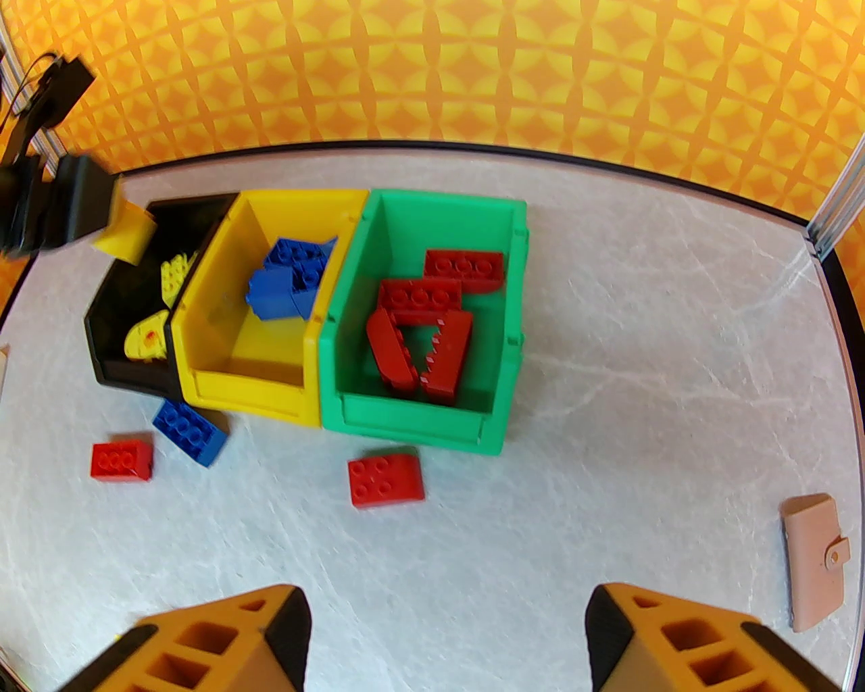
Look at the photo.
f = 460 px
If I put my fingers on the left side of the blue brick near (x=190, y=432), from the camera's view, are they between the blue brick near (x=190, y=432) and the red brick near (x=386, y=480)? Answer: no
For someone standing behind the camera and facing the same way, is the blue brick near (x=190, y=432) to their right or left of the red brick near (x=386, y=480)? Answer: left
